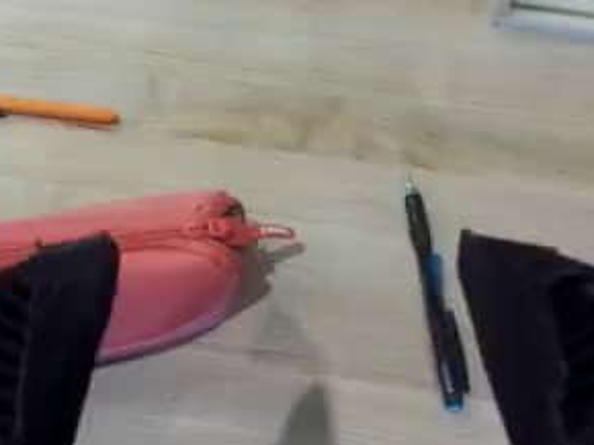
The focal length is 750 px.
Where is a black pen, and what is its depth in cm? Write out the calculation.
Location: (449, 351)
Edges: (417, 190), (459, 409)
Size in the image = sqrt((459 - 417)^2 + (409 - 190)^2) = 223 px
Physical size: about 13.1 cm
Depth = focal length * physical size / size in the image = 750 * 13.1 / 223 = 44.1 cm
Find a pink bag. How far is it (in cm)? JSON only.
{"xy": [181, 232], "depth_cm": 38.8}
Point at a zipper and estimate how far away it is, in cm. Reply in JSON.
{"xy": [222, 234], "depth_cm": 39.2}
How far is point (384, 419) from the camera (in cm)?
41.6
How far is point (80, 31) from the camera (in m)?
0.55
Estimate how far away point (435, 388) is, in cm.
42.0
